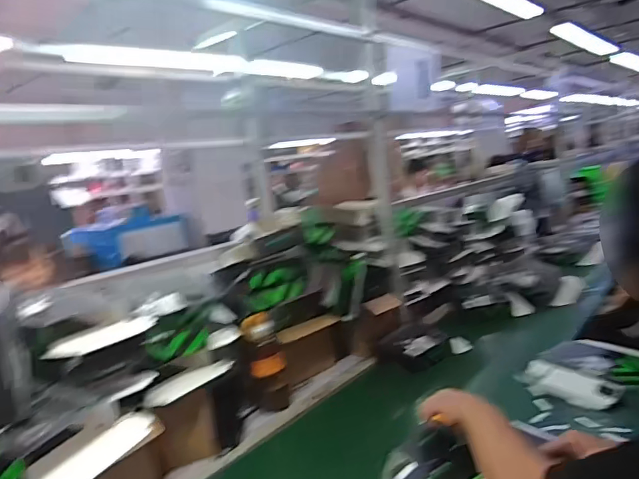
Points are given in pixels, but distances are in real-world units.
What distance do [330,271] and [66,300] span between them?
707mm

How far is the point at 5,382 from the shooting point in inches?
29.05

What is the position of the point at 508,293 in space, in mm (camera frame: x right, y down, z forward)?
(737, 210, 1887)

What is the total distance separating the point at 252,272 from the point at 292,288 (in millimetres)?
124

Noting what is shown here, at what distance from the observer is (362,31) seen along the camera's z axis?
1459mm

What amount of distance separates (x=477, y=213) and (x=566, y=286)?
778 millimetres

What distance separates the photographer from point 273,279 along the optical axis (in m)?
1.340

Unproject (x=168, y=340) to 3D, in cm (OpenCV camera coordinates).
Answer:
(-32.1, 21.6, 109.2)

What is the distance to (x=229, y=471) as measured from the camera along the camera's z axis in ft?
3.536

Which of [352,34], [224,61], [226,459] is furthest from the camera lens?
[224,61]

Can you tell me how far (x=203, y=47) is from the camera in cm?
214.9

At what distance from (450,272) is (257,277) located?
1107 millimetres

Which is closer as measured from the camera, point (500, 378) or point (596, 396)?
point (596, 396)

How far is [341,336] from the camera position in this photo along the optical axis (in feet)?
5.275

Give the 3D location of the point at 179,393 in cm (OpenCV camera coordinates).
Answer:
(-28.7, 31.8, 105.1)

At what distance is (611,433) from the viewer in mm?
985

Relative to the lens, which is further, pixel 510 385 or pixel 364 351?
pixel 364 351

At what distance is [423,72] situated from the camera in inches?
66.92

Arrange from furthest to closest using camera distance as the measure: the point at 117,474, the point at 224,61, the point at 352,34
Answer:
the point at 224,61 > the point at 352,34 > the point at 117,474

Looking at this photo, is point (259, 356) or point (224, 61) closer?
point (259, 356)

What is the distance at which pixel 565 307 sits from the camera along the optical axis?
74.02 inches

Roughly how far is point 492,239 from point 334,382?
1.325 meters

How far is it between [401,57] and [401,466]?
1310mm
